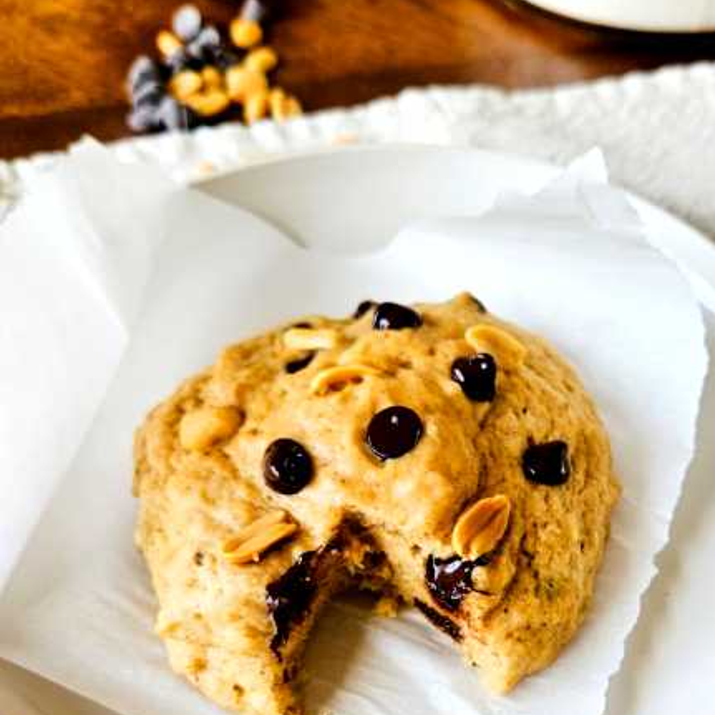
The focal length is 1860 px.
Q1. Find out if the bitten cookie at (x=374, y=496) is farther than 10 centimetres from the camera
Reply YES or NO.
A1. YES

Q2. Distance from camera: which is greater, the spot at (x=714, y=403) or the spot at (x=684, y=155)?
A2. That's the spot at (x=684, y=155).

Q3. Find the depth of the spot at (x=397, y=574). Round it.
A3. Roughly 36 centimetres.

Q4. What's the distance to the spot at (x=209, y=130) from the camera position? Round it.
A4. The spot at (x=209, y=130) sits about 47 centimetres away.

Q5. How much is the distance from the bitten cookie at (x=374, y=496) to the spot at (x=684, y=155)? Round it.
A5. Close to 17 centimetres.

